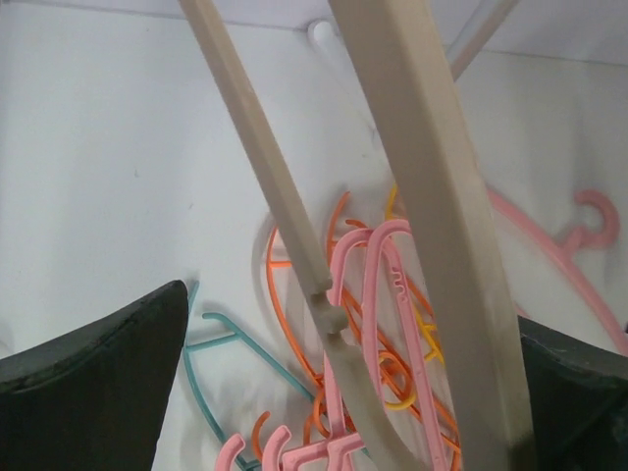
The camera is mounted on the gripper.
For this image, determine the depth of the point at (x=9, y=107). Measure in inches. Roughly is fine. Its depth is about 19 in.
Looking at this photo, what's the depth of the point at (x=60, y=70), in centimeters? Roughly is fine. Somewhere near 50 cm.
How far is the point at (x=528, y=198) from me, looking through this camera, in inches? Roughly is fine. Estimated at 22 in.
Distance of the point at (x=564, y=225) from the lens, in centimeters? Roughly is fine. That's 55 cm.
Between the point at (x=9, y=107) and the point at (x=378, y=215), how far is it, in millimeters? Around 448 mm, point to point.
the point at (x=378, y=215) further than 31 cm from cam yes
